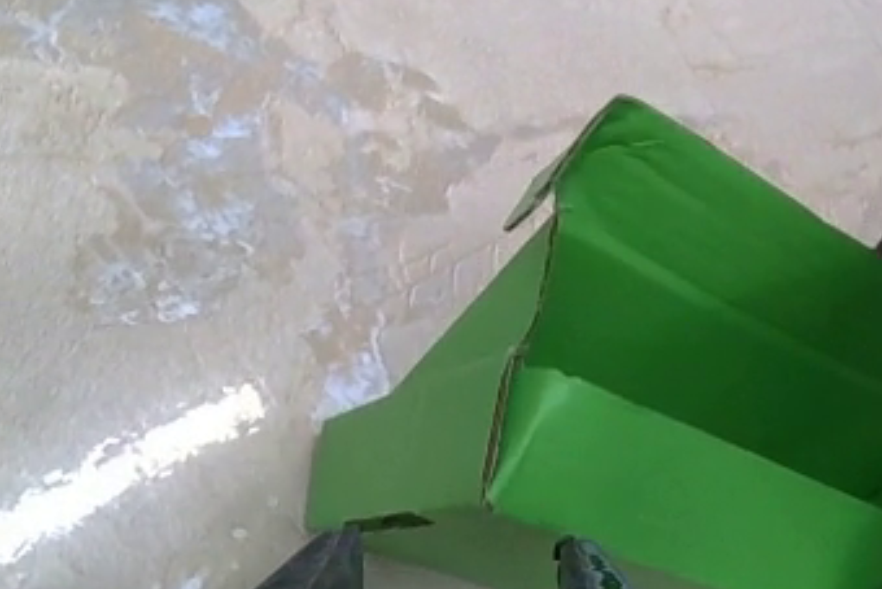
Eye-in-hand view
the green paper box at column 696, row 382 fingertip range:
0.074 m.
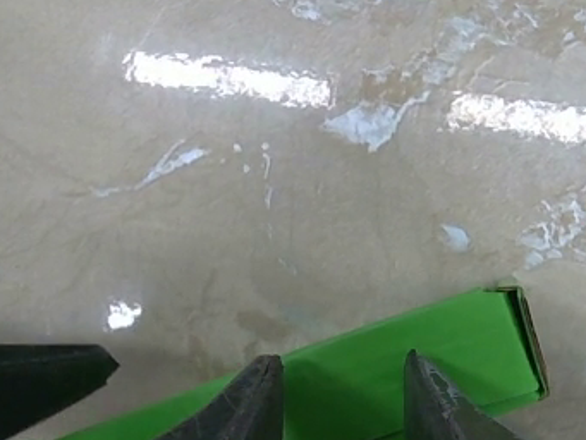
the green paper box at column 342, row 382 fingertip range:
0.005 m.
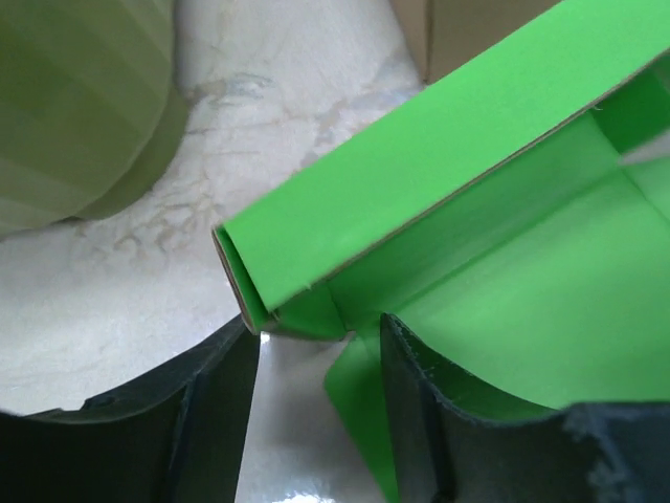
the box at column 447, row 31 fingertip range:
0.111 m.
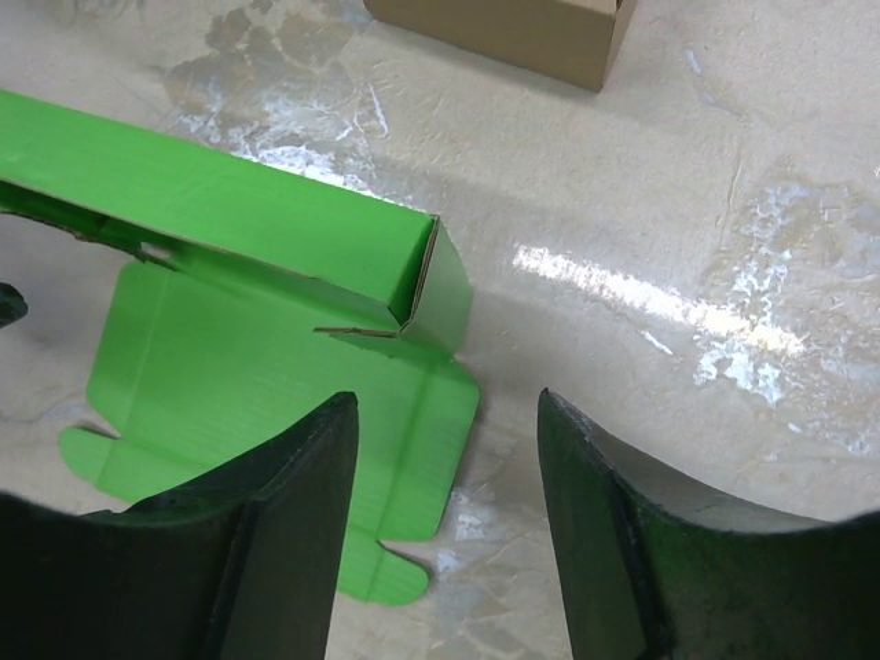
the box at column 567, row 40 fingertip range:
0.115 m.
